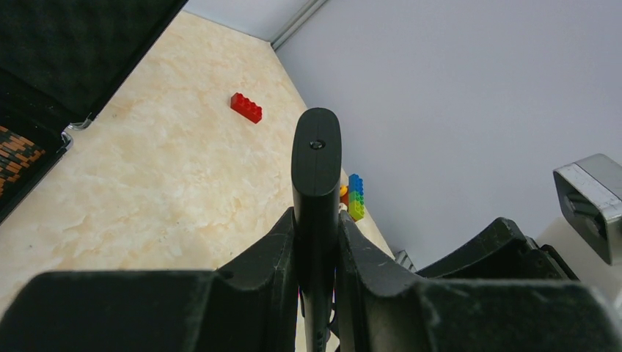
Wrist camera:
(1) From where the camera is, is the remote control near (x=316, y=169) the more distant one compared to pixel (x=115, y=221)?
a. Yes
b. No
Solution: b.
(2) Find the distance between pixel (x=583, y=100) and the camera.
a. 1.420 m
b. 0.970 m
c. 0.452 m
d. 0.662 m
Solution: d.
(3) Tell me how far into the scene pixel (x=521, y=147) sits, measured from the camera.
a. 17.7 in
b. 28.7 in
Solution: b.
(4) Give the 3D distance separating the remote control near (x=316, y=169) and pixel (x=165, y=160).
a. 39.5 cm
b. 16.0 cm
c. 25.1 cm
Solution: a.
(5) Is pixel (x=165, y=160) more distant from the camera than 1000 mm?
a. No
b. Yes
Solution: a.
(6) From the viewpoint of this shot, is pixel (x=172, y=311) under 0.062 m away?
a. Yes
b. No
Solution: a.
